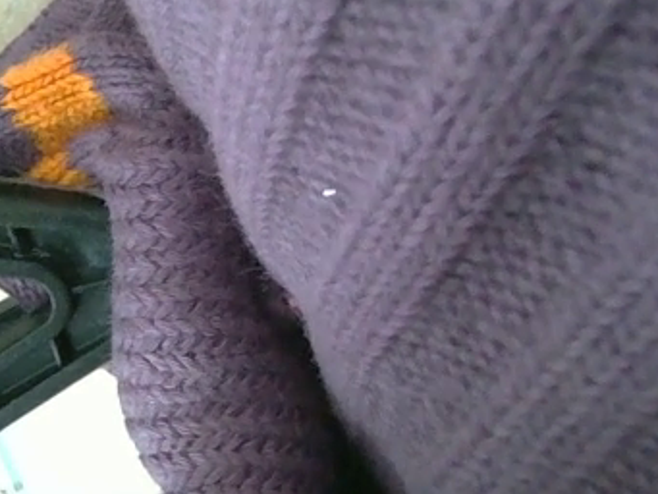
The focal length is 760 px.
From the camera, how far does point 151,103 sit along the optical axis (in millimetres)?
82

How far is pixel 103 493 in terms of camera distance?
0.20 m

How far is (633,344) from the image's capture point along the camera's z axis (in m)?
0.05

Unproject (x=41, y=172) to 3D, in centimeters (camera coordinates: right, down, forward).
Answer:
(-3.5, -0.9, 8.9)

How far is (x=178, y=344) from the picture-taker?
0.234 feet

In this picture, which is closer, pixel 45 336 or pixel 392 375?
pixel 392 375

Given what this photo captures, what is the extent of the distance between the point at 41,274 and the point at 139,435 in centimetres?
2.8

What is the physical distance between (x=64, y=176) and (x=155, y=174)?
0.02 m

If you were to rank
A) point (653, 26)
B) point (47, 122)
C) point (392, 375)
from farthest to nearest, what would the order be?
1. point (47, 122)
2. point (392, 375)
3. point (653, 26)

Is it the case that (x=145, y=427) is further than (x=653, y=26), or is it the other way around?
(x=145, y=427)

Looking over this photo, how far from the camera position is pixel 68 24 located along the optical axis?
86 millimetres

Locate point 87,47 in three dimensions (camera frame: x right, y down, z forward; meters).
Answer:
(-0.027, -0.022, 0.082)

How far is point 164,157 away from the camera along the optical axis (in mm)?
77

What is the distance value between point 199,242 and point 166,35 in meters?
0.02

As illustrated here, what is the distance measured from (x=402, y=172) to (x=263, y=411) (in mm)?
30

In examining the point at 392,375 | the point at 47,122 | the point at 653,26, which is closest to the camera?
the point at 653,26

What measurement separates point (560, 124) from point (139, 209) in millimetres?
44

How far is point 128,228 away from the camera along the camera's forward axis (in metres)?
0.08

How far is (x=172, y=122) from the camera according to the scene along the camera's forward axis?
0.267 feet

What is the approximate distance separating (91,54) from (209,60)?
2.9cm

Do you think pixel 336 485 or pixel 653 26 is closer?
pixel 653 26

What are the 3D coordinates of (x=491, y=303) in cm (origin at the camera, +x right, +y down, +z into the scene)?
(1.1, 0.4, 5.4)

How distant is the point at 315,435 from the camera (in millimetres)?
73
